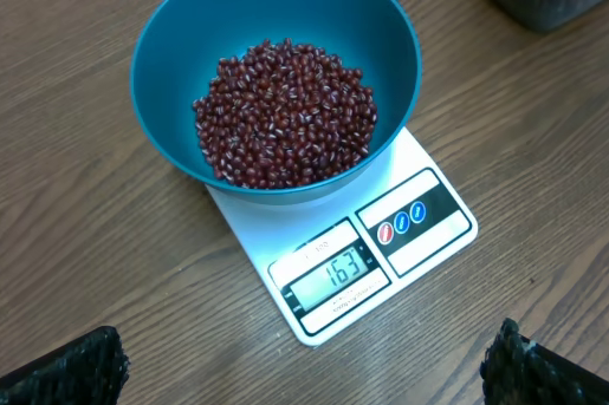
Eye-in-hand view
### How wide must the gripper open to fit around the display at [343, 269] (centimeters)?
2.1 centimeters

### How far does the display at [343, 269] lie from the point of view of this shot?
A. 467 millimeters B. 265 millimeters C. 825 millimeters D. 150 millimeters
B

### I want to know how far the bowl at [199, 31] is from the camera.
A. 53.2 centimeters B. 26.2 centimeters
B

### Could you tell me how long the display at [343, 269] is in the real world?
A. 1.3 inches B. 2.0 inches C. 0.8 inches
B

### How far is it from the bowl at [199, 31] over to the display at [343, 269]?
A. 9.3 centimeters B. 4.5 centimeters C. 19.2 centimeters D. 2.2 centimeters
C

